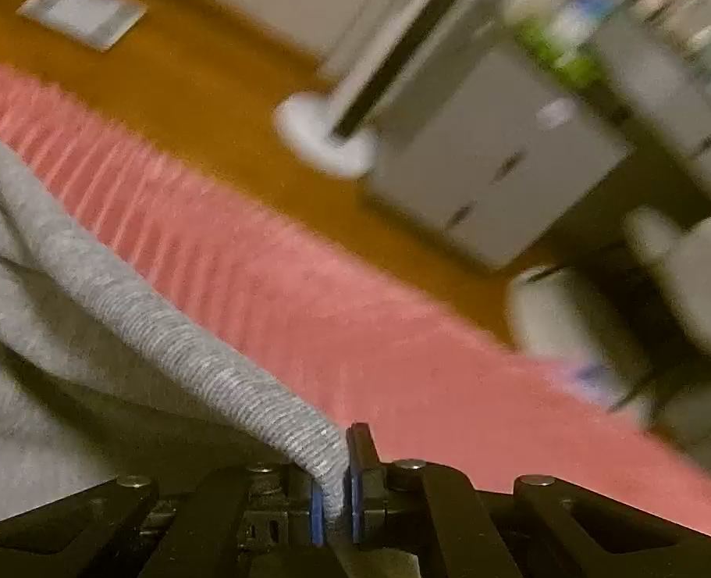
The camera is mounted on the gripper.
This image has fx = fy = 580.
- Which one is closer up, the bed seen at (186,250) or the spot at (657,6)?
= bed seen at (186,250)
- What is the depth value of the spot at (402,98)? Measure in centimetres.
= 153.2
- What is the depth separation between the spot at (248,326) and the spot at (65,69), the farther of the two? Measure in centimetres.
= 83.8
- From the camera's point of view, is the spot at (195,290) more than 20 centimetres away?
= yes
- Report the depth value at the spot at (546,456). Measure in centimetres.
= 46.0
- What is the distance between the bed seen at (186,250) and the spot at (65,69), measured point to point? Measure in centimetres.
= 112.0
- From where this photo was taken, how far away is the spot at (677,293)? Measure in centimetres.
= 134.3
